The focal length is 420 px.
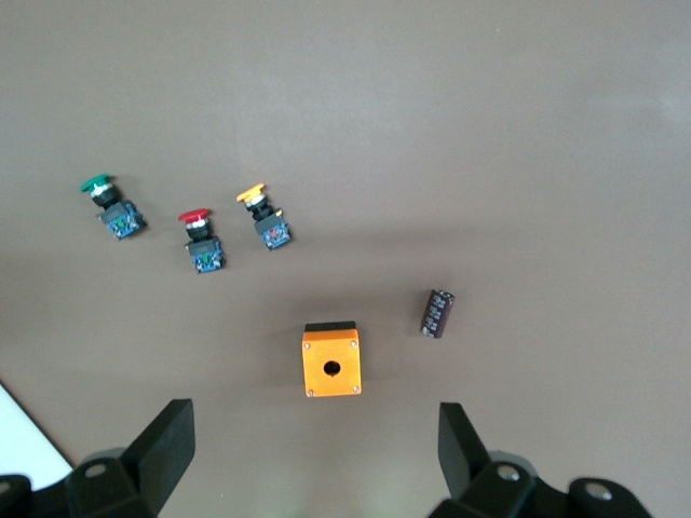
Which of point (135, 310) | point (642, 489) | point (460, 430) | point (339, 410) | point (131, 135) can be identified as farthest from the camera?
point (642, 489)

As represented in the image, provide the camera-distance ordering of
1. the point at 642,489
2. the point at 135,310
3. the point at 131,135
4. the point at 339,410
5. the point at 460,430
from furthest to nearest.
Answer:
the point at 642,489 → the point at 339,410 → the point at 135,310 → the point at 131,135 → the point at 460,430

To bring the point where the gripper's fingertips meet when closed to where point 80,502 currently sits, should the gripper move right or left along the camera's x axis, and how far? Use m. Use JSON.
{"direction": "left", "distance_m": 0.051}

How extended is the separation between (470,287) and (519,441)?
0.878 feet

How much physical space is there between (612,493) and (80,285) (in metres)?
0.629

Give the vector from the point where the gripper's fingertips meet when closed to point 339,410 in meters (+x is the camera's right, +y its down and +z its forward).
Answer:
(-0.002, 0.162, 0.453)

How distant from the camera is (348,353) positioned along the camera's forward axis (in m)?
0.531

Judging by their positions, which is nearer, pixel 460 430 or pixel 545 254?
pixel 460 430

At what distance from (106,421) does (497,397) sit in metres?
0.579

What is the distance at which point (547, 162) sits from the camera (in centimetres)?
54.6

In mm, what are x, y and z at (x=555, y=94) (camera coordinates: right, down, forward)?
(264, -212, 527)

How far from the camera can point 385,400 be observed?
617 millimetres

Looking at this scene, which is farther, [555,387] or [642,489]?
[642,489]

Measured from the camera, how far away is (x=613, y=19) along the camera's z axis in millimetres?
510

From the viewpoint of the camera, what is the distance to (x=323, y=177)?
54.0 cm

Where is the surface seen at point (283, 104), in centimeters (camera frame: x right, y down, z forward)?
(-8.1, -19.5, 51.8)

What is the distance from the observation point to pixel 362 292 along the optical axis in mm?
577

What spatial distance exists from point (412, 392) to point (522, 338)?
0.176 metres

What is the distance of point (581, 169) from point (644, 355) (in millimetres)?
300

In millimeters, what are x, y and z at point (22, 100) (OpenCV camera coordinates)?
(-399, -196, 506)

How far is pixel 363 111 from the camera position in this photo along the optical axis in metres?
0.523

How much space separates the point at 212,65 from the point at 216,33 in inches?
1.42

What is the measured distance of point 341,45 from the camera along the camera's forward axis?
1.658 feet

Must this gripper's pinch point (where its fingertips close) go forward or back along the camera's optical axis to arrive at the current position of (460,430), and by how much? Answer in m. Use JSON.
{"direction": "back", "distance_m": 0.038}

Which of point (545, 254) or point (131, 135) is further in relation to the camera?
point (545, 254)

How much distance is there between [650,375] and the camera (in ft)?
2.044

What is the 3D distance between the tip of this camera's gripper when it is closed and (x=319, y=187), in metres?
0.410
